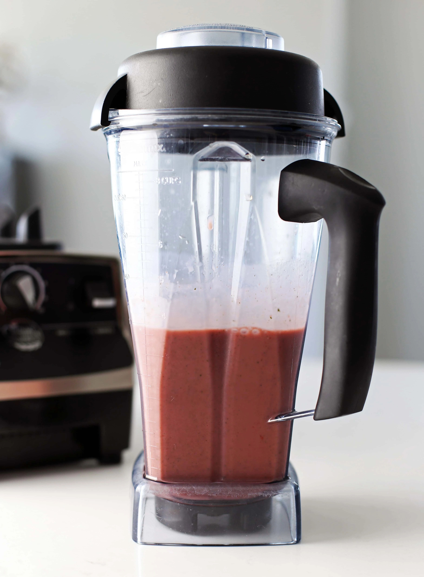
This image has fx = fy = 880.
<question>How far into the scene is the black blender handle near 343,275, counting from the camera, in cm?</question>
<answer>51.6 cm, roughly.</answer>
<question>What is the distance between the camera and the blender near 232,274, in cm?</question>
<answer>Depth: 55.0 cm.</answer>
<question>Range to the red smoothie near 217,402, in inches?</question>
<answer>About 21.9 in from the camera.</answer>
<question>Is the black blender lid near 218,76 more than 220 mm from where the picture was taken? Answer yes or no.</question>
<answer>yes</answer>
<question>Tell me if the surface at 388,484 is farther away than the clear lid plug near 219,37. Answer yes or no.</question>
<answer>yes</answer>
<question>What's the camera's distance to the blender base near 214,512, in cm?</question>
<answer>I'd say 55.2 cm.</answer>
